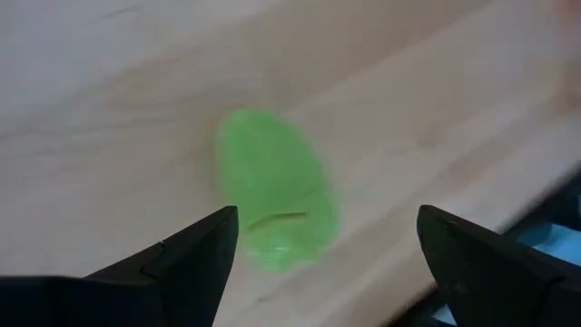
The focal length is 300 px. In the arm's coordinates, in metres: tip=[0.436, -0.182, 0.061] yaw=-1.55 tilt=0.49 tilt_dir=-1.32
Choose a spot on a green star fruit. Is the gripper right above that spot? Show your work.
Green star fruit: at (275, 189)
Going straight down, the gripper lands at: (265, 181)
Gap right in the picture ≈ 0.006 m
Gap up in the picture ≈ -0.005 m
Picture right, in the arm's axes = (cos(yaw), sin(yaw)) = (cos(-1.55), sin(-1.55)) = (0.021, -1.000)
Picture up, in the arm's axes = (-sin(yaw), cos(yaw)) = (1.000, 0.021)
Move = gap right × picture right + gap up × picture up = 0.006 × (0.021, -1.000) + (-0.005) × (1.000, 0.021) = (-0.005, -0.006) m
New position = tip + move = (0.436, -0.182) + (-0.005, -0.006) = (0.431, -0.188) m
Distance to move = √((-0.005)² + (-0.006)²) = 0.008 m
Lined up (within 0.02 m)? 0.008 < 0.02, so yes
